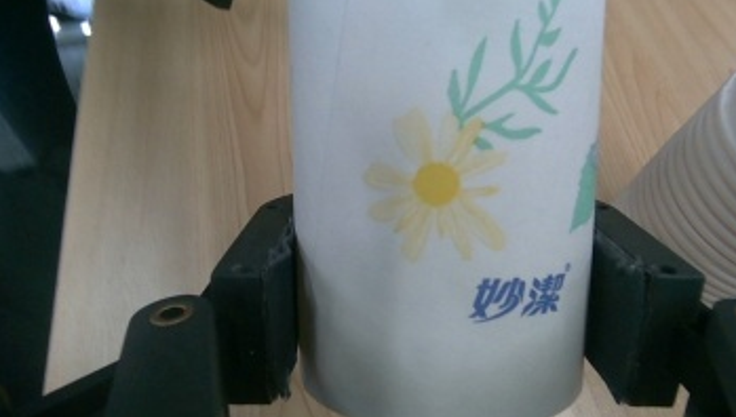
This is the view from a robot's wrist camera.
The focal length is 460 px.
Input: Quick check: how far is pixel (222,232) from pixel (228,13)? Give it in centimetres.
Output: About 16.1 centimetres.
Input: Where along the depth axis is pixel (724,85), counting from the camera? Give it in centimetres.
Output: About 13.8 centimetres.
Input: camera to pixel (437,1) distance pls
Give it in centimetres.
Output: About 6.0 centimetres.
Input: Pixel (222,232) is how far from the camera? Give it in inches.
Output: About 9.0 inches.
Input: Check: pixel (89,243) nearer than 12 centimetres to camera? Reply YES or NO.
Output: NO.
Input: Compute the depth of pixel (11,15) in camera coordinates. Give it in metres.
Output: About 0.366 metres.
